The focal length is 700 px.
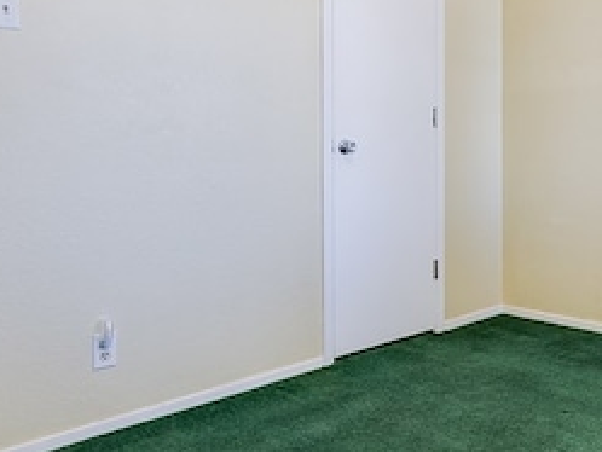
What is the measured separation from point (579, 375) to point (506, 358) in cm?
39

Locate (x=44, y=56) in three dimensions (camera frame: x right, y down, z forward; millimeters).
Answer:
(-793, -563, 2511)

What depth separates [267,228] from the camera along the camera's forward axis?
10.1 feet

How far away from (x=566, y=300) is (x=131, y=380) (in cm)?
220

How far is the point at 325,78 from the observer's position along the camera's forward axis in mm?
3164

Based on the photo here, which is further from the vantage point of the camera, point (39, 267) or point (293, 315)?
point (293, 315)

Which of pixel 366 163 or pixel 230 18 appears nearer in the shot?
pixel 230 18

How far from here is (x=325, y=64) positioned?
3.16 metres

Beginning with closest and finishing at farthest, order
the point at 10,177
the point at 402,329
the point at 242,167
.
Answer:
the point at 10,177 < the point at 242,167 < the point at 402,329

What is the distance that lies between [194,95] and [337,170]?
77cm

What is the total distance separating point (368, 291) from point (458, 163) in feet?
2.92

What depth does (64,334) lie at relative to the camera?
264 centimetres

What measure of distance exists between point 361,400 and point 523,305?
4.97 feet

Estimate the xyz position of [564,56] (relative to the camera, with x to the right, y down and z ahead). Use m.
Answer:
(1.42, -0.92, 3.54)

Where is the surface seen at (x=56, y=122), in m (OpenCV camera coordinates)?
(-0.76, -0.36, 2.55)

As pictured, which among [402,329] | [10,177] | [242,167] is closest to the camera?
[10,177]

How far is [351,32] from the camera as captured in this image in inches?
128

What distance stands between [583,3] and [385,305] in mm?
1899

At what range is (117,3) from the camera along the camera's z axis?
8.59ft

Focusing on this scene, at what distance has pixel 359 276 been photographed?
3425 mm

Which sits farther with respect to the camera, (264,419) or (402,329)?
(402,329)

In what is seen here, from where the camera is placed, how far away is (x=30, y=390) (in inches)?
102

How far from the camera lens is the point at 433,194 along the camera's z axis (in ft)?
12.1
